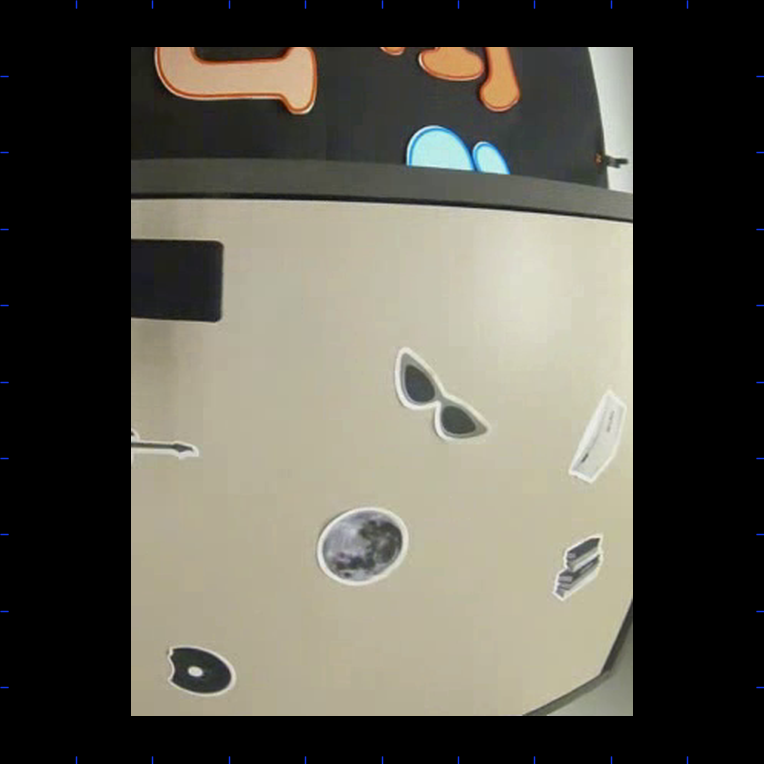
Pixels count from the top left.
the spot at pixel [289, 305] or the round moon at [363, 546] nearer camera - The spot at pixel [289, 305].
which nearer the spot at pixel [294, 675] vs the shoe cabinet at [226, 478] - The shoe cabinet at [226, 478].
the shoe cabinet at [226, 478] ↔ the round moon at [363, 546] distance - 0.080m.
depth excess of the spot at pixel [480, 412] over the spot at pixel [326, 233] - 0.037m.
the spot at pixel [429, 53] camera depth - 0.712m.
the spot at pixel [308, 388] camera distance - 0.209m.
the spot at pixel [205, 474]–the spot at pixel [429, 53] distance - 0.791m.
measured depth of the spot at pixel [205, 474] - 0.206m.
